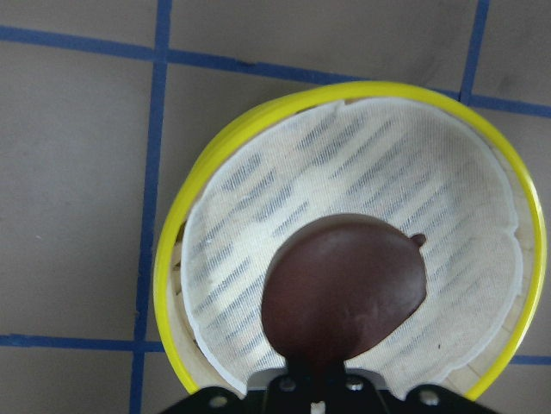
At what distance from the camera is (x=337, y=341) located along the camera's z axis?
132 mm

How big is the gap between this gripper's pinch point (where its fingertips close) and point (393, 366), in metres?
0.141

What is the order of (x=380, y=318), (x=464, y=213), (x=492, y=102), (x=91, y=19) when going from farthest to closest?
1. (x=492, y=102)
2. (x=91, y=19)
3. (x=464, y=213)
4. (x=380, y=318)

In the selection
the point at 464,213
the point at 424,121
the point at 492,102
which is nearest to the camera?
the point at 424,121

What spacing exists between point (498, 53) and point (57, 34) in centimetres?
33.9

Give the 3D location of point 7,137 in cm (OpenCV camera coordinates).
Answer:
(-19.9, -5.0, 29.0)

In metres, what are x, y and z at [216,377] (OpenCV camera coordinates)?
(-0.039, 0.105, 0.245)

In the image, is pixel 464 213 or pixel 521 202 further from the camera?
pixel 464 213

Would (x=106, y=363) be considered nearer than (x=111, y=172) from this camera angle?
No

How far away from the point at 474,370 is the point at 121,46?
32.6 cm

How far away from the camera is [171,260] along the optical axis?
0.210 metres

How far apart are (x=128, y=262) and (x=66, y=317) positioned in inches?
2.75

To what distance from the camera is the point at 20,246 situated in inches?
12.17

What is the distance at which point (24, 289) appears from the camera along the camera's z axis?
31.7cm

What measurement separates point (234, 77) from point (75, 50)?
0.374 feet

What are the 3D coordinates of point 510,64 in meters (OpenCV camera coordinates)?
(0.191, -0.117, 0.328)

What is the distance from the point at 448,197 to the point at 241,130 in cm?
14.0

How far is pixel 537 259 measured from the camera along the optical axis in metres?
0.234

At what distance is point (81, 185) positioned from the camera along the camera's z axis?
0.305m

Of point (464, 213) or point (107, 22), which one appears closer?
point (464, 213)

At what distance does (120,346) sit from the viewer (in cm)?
33.8

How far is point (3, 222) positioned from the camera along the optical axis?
0.995 feet

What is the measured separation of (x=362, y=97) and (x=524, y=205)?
0.117 m

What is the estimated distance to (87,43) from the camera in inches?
11.15

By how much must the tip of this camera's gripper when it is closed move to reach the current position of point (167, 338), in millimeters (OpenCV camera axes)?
(-72, 12, 53)

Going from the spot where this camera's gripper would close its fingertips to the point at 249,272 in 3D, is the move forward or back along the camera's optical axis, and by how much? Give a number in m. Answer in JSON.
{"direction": "forward", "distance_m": 0.086}

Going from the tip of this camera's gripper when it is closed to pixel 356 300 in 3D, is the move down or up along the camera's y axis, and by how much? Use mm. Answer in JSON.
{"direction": "up", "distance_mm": 27}
